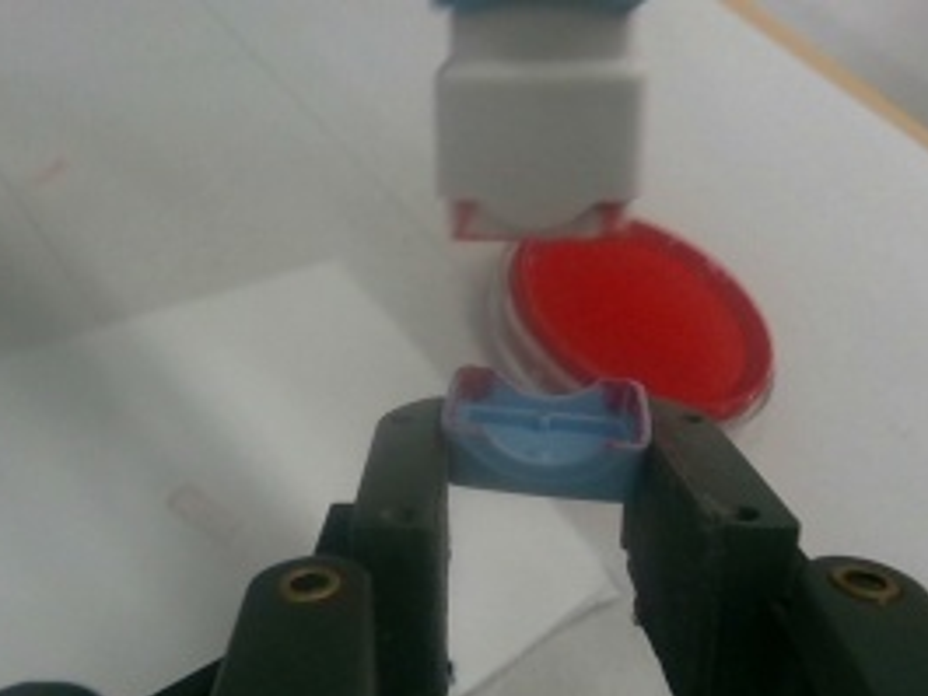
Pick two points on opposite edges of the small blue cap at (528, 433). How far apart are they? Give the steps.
Actual size ≈ 2.2 cm
Opposite edges: (444, 426), (646, 445)
Size in pixels = √((646 - 444)² + (445 - 426)²) = 203 px
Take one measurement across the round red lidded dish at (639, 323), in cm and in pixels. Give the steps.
Actual size ≈ 7.4 cm
Opposite edges: (510, 273), (773, 347)
Size in pixels = √((773 - 510)² + (347 - 273)²) = 273 px
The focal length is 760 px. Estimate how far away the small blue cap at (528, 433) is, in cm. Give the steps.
Distance = focal length · actual size / size in pixels = 760 · 2.2 / 203 = 8.2 cm
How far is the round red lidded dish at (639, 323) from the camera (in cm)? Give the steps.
Distance = focal length · actual size / size in pixels = 760 · 7.4 / 273 = 20.6 cm
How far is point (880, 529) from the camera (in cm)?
19.8
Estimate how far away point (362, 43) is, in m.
0.27
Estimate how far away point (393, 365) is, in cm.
18.2
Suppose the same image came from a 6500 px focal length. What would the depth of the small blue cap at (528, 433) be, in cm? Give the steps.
Distance = focal length · actual size / size in pixels = 6500 · 2.2 / 203 = 70.4 cm
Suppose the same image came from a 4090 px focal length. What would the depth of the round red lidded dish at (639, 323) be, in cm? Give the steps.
Distance = focal length · actual size / size in pixels = 4090 · 7.4 / 273 = 110.9 cm
